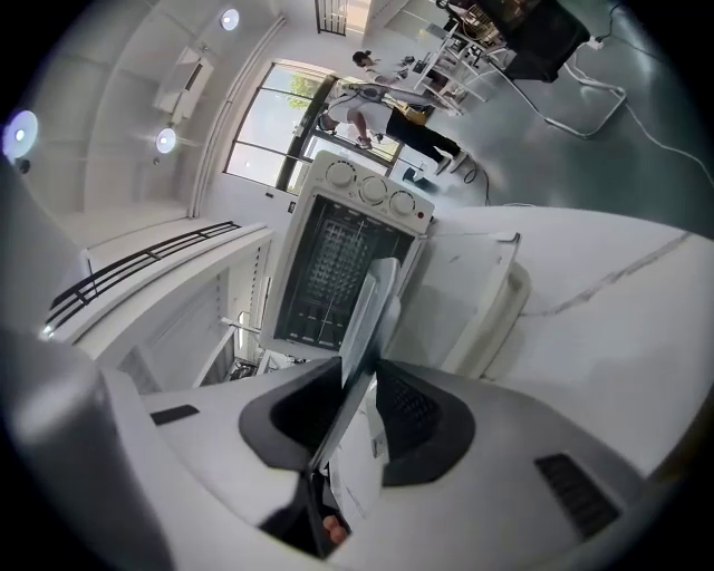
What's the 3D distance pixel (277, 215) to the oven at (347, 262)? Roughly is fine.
4.32 meters

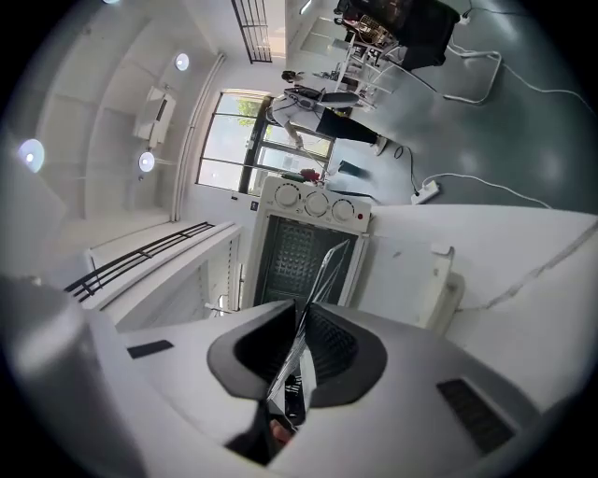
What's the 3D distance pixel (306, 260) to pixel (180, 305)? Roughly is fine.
3.25 meters

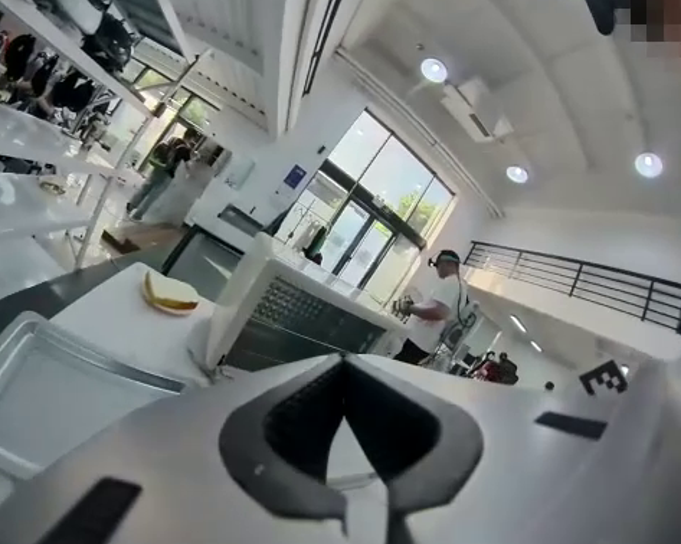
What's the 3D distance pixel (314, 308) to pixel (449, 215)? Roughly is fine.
5.53 meters

